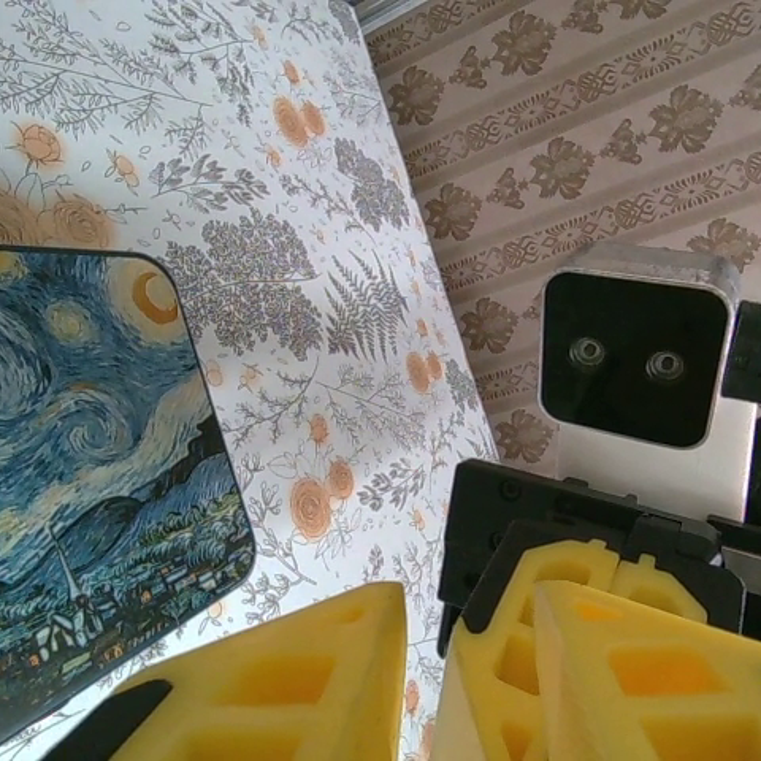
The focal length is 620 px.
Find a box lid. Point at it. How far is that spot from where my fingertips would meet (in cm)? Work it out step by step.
Where the fingertips would meet: pixel (473, 607), depth: about 9.4 cm
Box lid: pixel (61, 478), depth: about 17.8 cm
Forward = object depth - fingertip depth = 17.8 - 9.4 = 8.4 cm
Right of the fingertips: about -11.9 cm
Down from the fingertips: about -0.6 cm
Total distance = sqrt(forward^2 + right^2 + down^2) = sqrt(8.4^2 + (-11.9)^2 + (-0.6)^2) = 14.6 cm
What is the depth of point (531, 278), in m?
0.718
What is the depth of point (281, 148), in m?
0.469
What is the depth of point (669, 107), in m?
0.637
